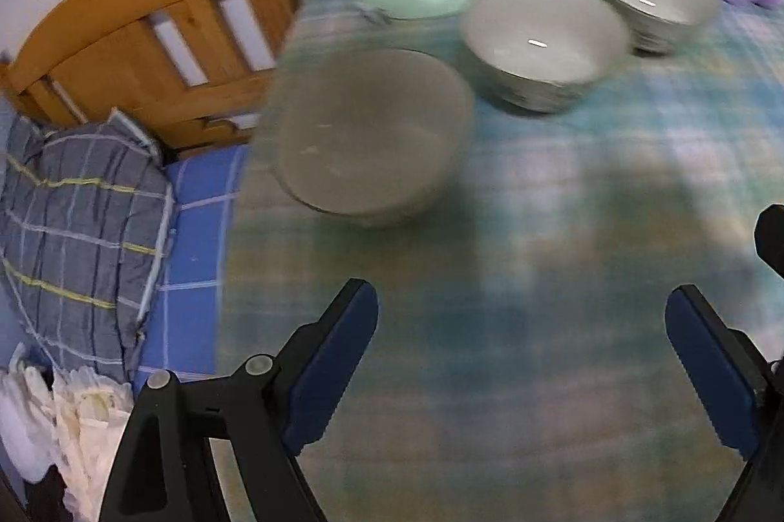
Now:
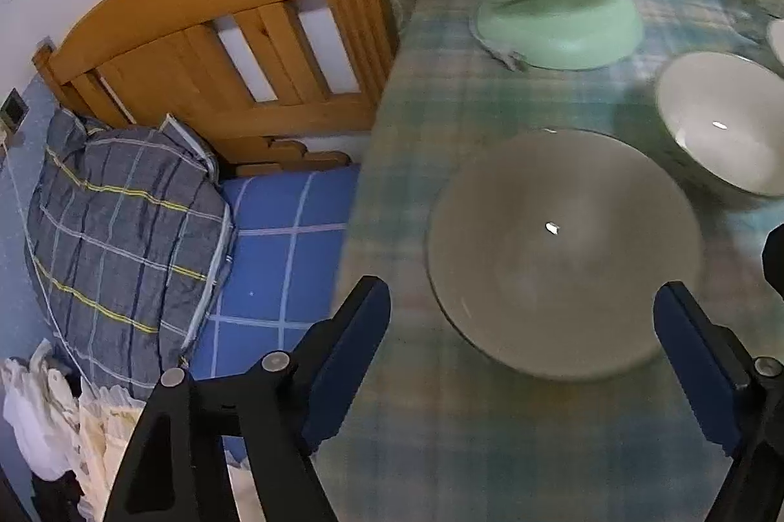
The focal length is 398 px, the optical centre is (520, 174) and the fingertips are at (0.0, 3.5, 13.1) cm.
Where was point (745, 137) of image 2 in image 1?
[566, 52]
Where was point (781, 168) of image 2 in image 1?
[597, 72]
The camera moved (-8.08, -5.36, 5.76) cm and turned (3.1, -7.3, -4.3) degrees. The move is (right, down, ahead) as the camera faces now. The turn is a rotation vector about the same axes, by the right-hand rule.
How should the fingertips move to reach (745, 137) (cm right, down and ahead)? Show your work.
Same point in image 1: (566, 52)
Lens distortion: too large to triangulate
Estimated depth ~ 26.7 cm
Right of the camera ~ 17.1 cm
Down from the camera ~ -2.8 cm
Offset = (right, down, depth) - fingertips = (17.1, -2.8, 26.7) - (0.0, 3.5, 13.1) = (17.1, -6.3, 13.6) cm
Would closing now pinch that exact spot? no
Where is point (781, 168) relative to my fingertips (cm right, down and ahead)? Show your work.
Same point in image 1: (597, 72)
Lens distortion: too large to triangulate
Estimated depth ~ 23.9 cm
Right of the camera ~ 18.5 cm
Down from the camera ~ -0.5 cm
Offset = (right, down, depth) - fingertips = (18.5, -0.5, 23.9) - (0.0, 3.5, 13.1) = (18.5, -4.0, 10.8) cm
Would closing now pinch that exact spot? no
